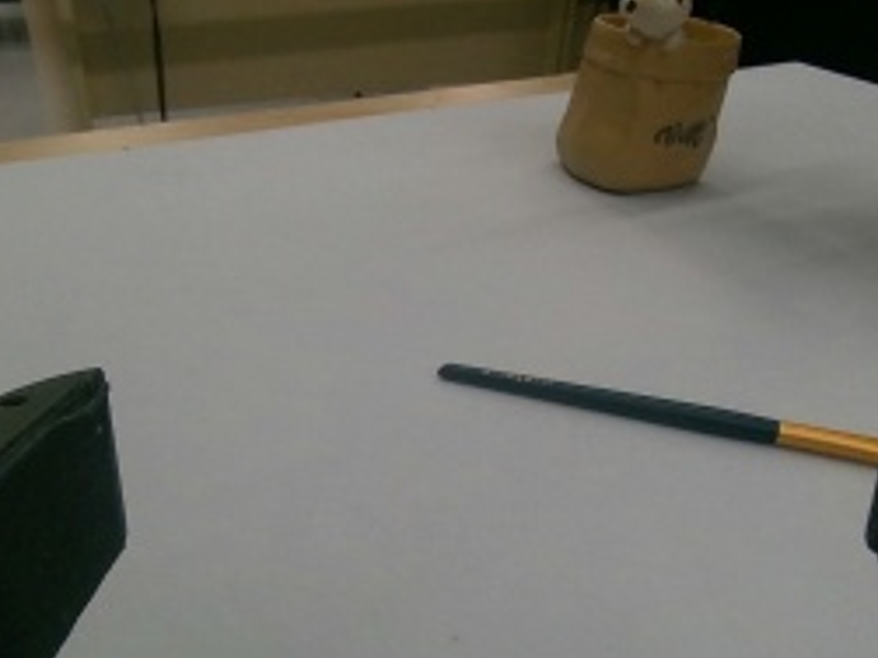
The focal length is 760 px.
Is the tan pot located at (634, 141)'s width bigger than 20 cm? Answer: No.
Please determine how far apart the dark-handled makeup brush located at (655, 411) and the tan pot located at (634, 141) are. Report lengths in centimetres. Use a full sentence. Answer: The dark-handled makeup brush located at (655, 411) and the tan pot located at (634, 141) are 19.7 cm apart.
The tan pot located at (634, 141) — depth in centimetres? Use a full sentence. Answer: The depth of the tan pot located at (634, 141) is 38.7 cm.
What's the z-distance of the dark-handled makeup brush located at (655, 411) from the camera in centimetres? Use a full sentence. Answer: The image puts the dark-handled makeup brush located at (655, 411) at a depth of 24.6 cm.
